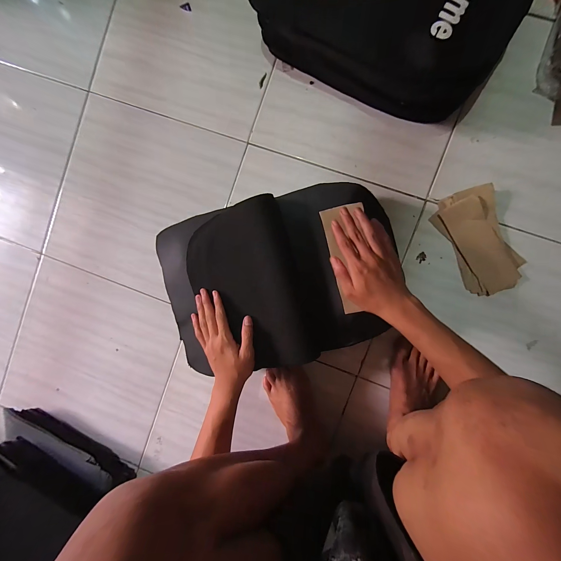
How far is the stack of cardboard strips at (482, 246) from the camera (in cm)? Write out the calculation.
Opposite edges: (456, 192), (499, 292)
True span: about 21.6 cm
Span in pixels = sqrt((499 - 456)^2 + (292 - 192)^2) = 109 px
Focal length: about 250 px
Depth = focal length * true span / span in pixels = 250 * 21.6 / 109 = 49.5 cm
